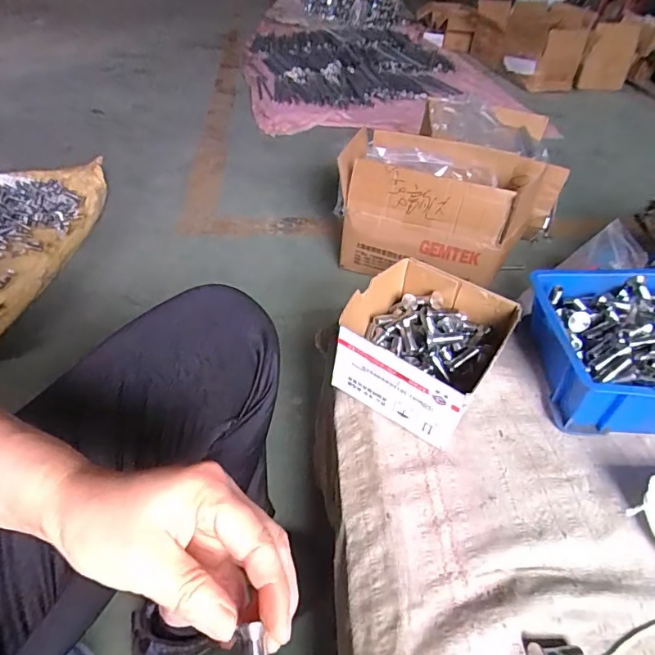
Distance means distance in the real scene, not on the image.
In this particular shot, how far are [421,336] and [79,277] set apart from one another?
3.028ft

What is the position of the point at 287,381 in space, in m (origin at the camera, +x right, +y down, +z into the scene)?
(-0.076, 0.104, 0.898)

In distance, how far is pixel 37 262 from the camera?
1.110 metres

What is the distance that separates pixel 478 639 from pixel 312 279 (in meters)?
0.895

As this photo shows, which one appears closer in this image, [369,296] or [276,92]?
[369,296]

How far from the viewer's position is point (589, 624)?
34.1 centimetres

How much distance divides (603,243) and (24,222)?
4.477 feet

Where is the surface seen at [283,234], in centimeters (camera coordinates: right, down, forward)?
(-12.3, -26.0, 131.8)

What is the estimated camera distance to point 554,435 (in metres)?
0.460

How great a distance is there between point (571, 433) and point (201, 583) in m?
0.388

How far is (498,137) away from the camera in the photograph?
118.7cm

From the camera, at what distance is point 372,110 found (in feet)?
6.944

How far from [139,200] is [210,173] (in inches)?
11.43

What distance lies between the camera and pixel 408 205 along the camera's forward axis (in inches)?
40.24

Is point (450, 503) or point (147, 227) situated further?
point (147, 227)

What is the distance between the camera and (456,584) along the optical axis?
0.356 metres

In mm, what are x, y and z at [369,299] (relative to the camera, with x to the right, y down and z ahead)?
(45, -30, 500)

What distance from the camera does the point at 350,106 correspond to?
2164 millimetres

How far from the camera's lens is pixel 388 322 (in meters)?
0.500

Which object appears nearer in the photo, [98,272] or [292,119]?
[98,272]

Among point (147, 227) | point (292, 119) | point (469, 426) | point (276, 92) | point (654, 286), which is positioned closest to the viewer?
point (469, 426)

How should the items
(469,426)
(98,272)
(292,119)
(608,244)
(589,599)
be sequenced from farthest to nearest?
(292,119) → (98,272) → (608,244) → (469,426) → (589,599)

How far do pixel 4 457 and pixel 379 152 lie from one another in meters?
1.014
